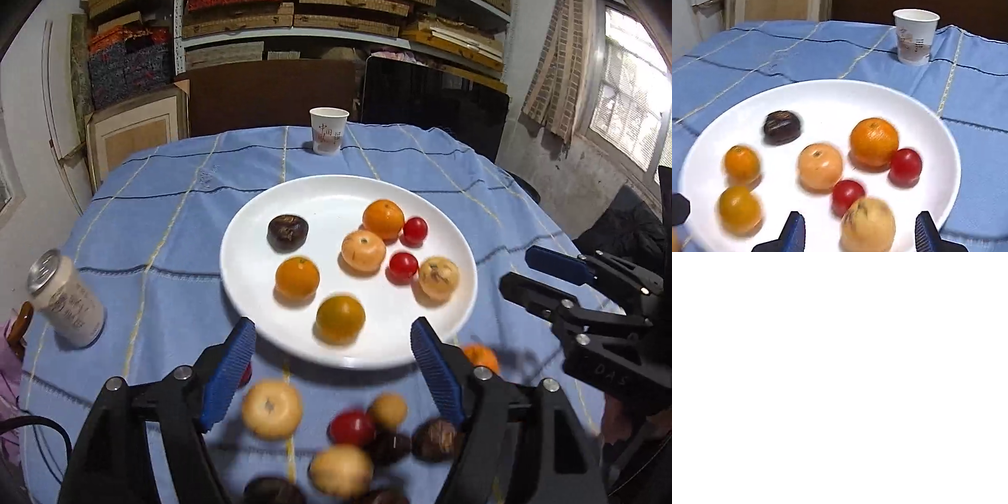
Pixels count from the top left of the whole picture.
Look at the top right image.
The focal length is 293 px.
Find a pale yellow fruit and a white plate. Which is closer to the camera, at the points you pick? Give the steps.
Pale yellow fruit: pixel (869, 226), depth ≈ 19.2 cm
White plate: pixel (935, 125), depth ≈ 28.6 cm
Depths: 19.2 < 28.6
Answer: pale yellow fruit
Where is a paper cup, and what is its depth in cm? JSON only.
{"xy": [916, 35], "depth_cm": 43.0}
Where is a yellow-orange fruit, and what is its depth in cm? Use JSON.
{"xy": [739, 209], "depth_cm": 20.7}
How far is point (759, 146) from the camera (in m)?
0.304
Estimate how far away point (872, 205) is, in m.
0.200
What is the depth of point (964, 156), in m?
0.301
